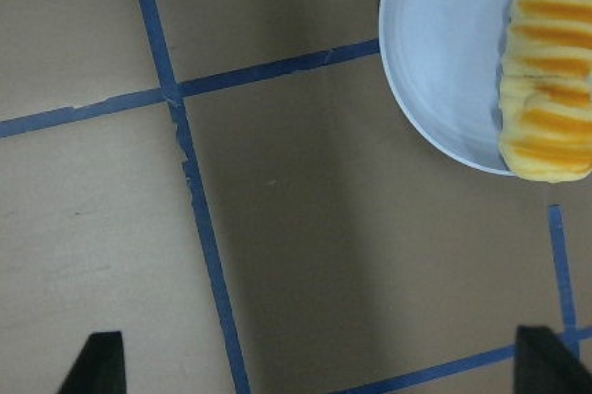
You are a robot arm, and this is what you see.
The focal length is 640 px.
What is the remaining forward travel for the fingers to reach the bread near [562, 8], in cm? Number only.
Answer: 23.7
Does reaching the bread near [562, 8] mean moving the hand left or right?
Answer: right
